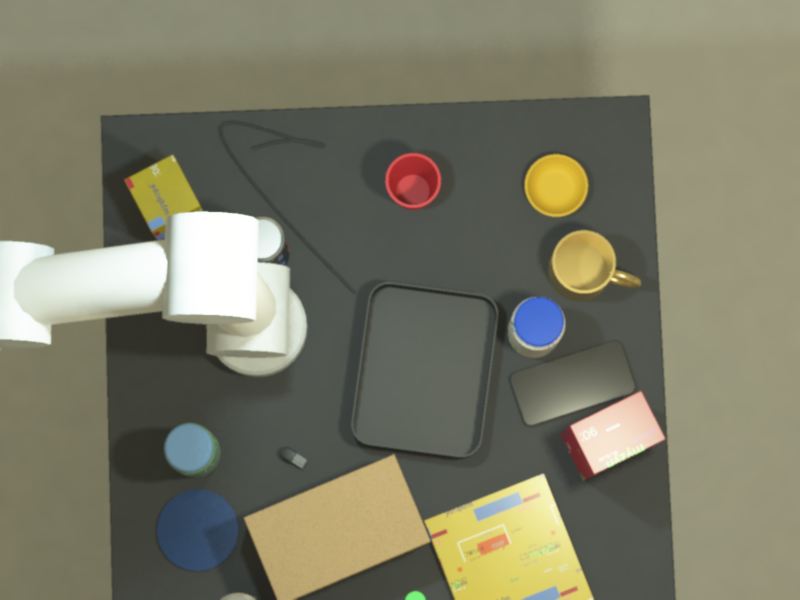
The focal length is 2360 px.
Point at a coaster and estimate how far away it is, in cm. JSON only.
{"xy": [197, 530], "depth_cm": 283.9}
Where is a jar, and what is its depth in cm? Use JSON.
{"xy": [192, 450], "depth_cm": 274.9}
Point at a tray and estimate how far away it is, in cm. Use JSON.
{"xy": [424, 370], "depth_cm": 286.3}
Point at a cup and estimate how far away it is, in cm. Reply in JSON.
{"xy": [413, 181], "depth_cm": 289.0}
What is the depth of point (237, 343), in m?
2.641
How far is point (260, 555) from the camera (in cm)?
274.7
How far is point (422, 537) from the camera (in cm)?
274.9
